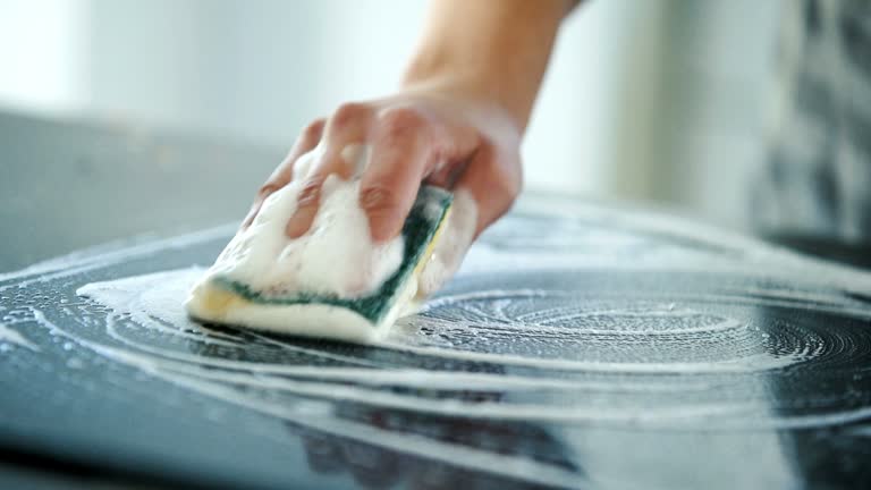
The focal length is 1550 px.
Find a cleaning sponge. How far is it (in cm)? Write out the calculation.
Location: (320, 269)
Edge pixels: (186, 303), (436, 239)
Apparent span = sqrt((436 - 186)**2 + (303 - 239)**2) = 258 px
Real span ~ 9.5 cm
Distance from the camera = focal length * real span / apparent span = 1550 * 9.5 / 258 = 57.1 cm
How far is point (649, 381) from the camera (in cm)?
54.2
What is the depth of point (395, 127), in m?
0.63
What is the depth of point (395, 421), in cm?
49.3
